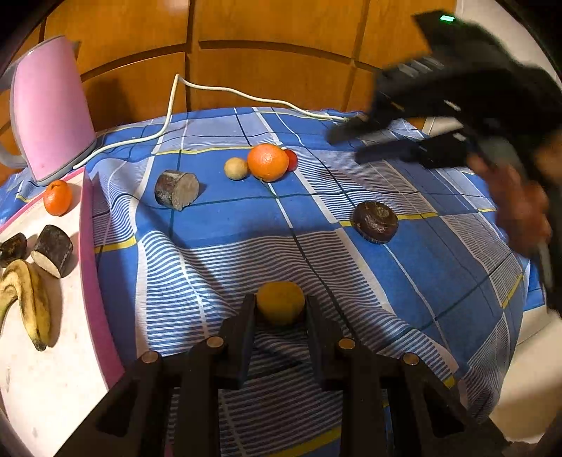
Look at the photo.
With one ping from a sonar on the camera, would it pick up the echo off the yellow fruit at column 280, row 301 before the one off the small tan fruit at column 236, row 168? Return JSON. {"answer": "yes"}
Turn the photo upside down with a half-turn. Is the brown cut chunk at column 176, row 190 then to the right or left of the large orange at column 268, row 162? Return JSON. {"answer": "right"}
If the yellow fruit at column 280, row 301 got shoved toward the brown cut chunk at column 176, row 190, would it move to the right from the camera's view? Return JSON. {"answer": "no"}
